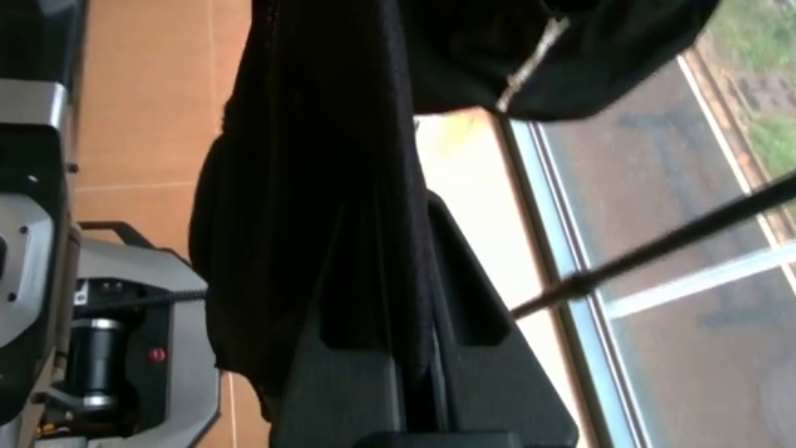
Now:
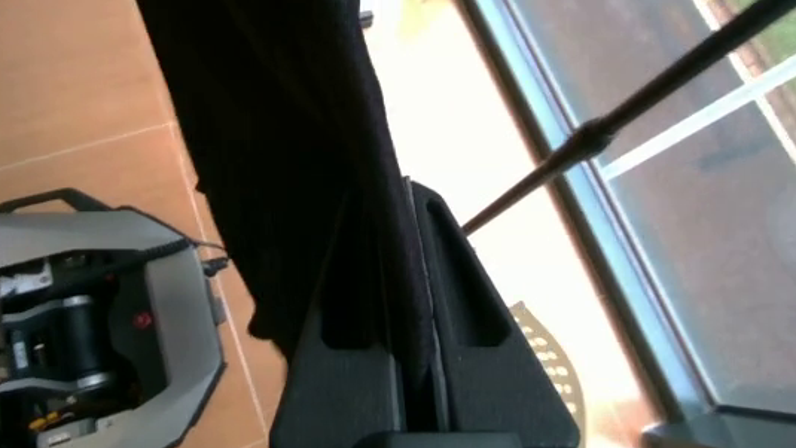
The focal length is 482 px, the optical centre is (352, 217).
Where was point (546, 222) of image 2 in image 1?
[544, 341]
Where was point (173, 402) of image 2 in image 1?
[163, 439]
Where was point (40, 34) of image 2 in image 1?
[131, 84]
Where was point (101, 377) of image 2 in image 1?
[105, 399]
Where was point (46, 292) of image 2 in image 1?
[80, 310]
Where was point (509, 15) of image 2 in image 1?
[540, 149]
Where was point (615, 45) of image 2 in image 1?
[630, 196]
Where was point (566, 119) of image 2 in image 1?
[577, 252]
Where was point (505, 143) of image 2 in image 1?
[517, 262]
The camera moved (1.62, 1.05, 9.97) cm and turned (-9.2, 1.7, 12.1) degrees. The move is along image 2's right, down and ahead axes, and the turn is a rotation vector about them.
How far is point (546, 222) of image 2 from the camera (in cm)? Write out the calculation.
Same point in image 1: (544, 341)
Lens distortion: small
With the camera's turn undone = (544, 341) rotated by (9.2, -1.7, -12.1) degrees = (537, 221)
Shift in x = 537 − 546 = -9 px, too small to triangulate
Estimated depth ≈ 125.6 cm
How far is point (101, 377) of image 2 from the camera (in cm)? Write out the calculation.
Same point in image 1: (105, 399)
Lens distortion: small
With the camera's turn undone = (105, 399) rotated by (9.2, -1.7, -12.1) degrees = (135, 364)
Shift in x = 135 − 101 = 34 px
Pixels from centre = 135 − 352 = -217 px
Depth = (focal length × move right − pixels from centre × move ahead) ÷ shift = (482 × 1.62 − (-217) × 9.97) ÷ 34 = (780.84 − (-2163.49)) ÷ 34 = 2944.33 ÷ 34 = 86.6 cm
